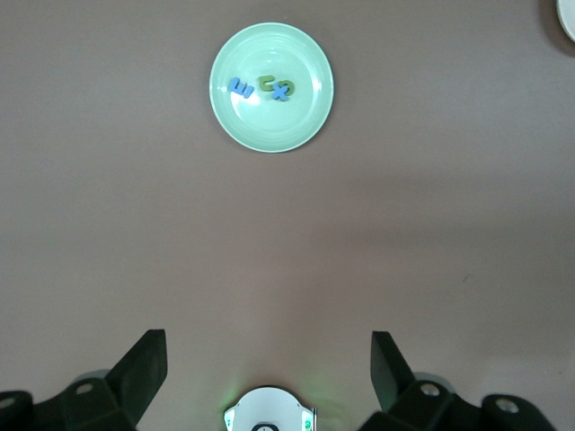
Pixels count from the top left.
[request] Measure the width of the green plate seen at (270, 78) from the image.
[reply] That'd be about 20.1 cm.
